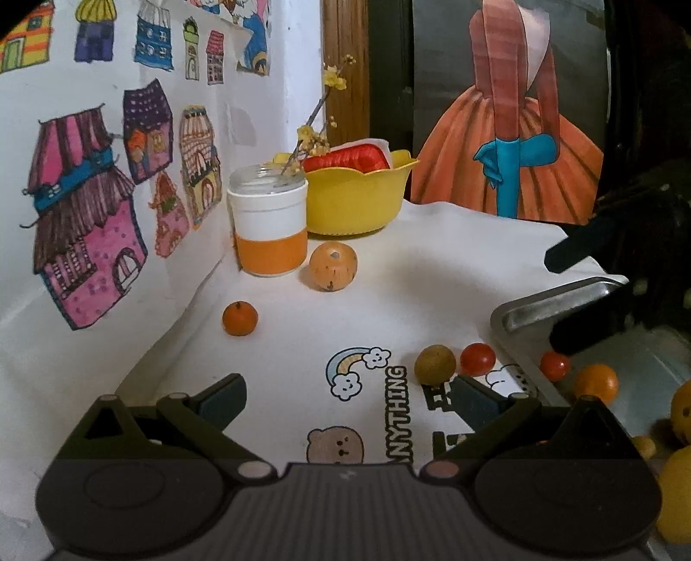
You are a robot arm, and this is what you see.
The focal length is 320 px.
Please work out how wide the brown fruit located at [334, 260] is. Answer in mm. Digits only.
44
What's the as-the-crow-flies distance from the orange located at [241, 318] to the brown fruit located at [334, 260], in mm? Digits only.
100
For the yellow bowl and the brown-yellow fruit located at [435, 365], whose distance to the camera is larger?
yellow bowl
